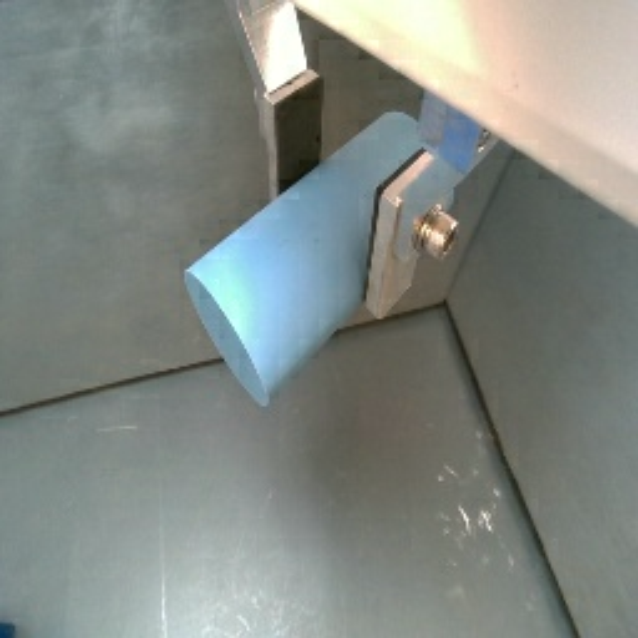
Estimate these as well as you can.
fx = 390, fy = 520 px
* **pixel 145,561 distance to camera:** 0.259 meters
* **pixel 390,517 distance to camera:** 0.273 meters
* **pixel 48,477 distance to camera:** 0.281 meters
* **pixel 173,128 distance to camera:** 0.277 meters
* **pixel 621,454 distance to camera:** 0.237 meters
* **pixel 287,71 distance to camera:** 0.132 meters
